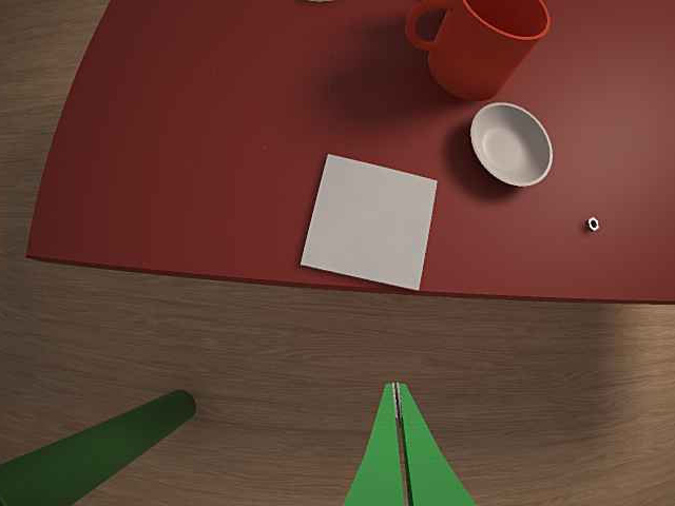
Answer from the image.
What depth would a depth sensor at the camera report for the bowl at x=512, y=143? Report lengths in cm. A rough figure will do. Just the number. 37
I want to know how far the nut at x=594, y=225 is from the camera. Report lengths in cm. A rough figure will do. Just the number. 36
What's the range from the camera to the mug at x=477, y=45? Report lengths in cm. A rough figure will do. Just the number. 30
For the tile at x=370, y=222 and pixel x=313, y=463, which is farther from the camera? pixel x=313, y=463
